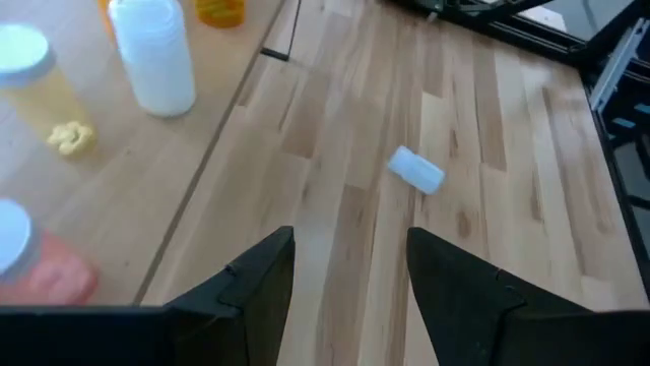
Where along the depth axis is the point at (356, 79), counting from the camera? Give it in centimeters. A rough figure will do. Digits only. 47
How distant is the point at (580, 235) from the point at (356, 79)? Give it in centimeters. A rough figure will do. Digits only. 36
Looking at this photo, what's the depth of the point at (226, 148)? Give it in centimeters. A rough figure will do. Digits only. 37
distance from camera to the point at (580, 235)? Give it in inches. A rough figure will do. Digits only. 17
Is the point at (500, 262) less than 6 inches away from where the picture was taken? No
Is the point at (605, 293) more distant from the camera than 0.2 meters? Yes
